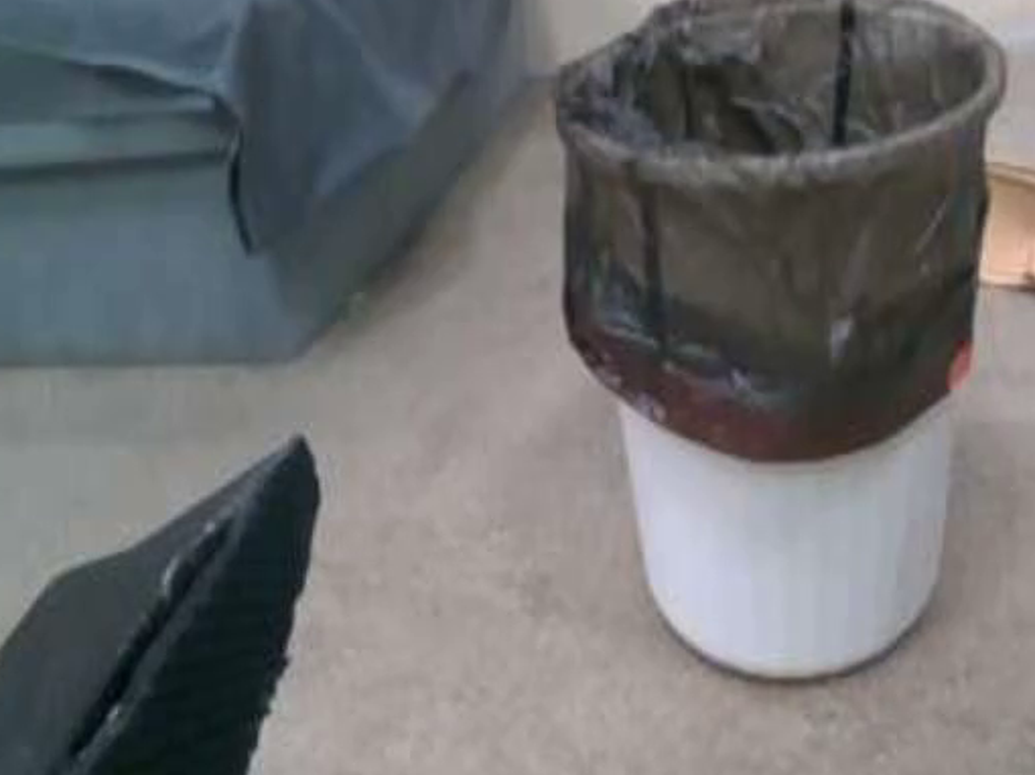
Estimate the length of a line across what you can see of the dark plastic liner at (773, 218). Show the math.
Physical size: about 20.0 cm
Opposite edges: (566, 192), (977, 245)
Apparent size = sqrt((977 - 566)^2 + (245 - 192)^2) = 414 px
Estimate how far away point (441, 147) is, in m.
1.32
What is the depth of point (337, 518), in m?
0.78
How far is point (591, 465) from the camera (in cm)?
79.4
